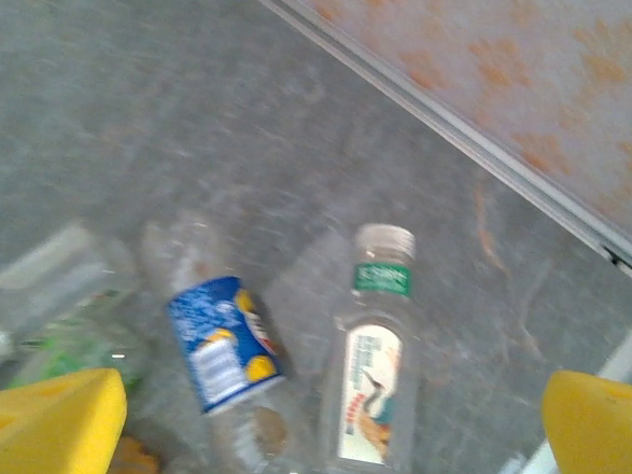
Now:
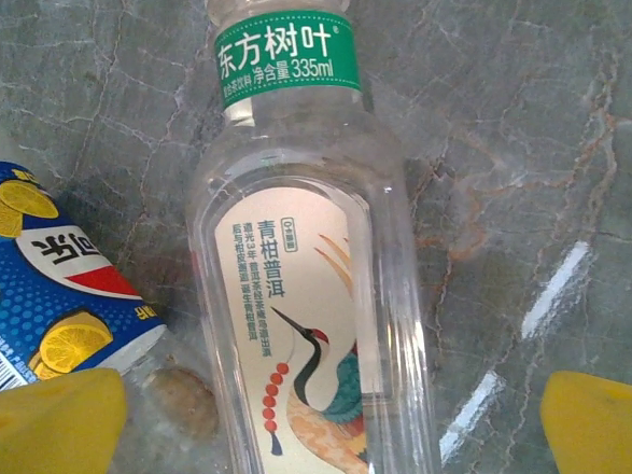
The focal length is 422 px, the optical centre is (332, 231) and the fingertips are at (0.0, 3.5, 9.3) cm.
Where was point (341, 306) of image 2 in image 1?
[391, 376]
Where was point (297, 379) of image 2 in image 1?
[366, 402]
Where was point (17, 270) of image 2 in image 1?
[244, 328]
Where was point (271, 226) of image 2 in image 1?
[372, 339]
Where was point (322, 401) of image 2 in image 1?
[374, 413]
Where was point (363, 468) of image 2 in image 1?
[384, 447]
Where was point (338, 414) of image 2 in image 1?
[380, 420]
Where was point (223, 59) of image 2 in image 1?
[362, 272]
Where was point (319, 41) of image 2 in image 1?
[399, 276]
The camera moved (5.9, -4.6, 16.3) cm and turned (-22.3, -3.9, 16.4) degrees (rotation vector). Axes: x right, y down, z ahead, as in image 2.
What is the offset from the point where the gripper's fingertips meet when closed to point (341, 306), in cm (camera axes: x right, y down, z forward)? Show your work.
Match in image 1: (391, 376)
Lens distortion: small
Without the rotation = (391, 376) rotated by (22.3, 3.9, -16.4) degrees = (432, 184)
Shift in y = 184 − 306 = -122 px
Pixels from centre = 184 − 231 = -47 px
Depth = (focal length × move down − pixels from centre × move ahead) / shift = (422 × (-4.6) − (-47) × 16.3) / (-122) = (-1941.2 − (-766.1)) / (-122) = -1175.1 / (-122) = 9.6 cm
Right of the camera = (x − centre x) × depth / focal length = (341 − 332) × 9.6 / 422 = 0.2 cm
Down from the camera = (y − centre y) × depth / focal length = (306 − 231) × 9.6 / 422 = 1.7 cm
Offset = (right, down, depth) − fingertips = (0.2, 1.7, 9.6) − (0.0, 3.5, 9.3) = (0.2, -1.8, 0.3) cm
Between the fingers? maybe
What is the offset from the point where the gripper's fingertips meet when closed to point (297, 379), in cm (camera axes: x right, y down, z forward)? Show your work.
Match in image 1: (366, 402)
Lens distortion: small
Without the rotation = (366, 402) rotated by (22.3, 3.9, -16.4) degrees = (413, 213)
Shift in y = 213 − 379 = -166 px
Pixels from centre = 213 − 231 = -18 px
Depth = (focal length × move down − pixels from centre × move ahead) / shift = (422 × (-4.6) − (-18) × 16.3) / (-166) = (-1941.2 − (-293.4)) / (-166) = -1647.8 / (-166) = 9.9 cm
Right of the camera = (x − centre x) × depth / focal length = (297 − 332) × 9.9 / 422 = -0.8 cm
Down from the camera = (y − centre y) × depth / focal length = (379 − 231) × 9.9 / 422 = 3.5 cm
Offset = (right, down, depth) − fingertips = (-0.8, 3.5, 9.9) − (0.0, 3.5, 9.3) = (-0.8, 0.0, 0.6) cm
Between the fingers? maybe
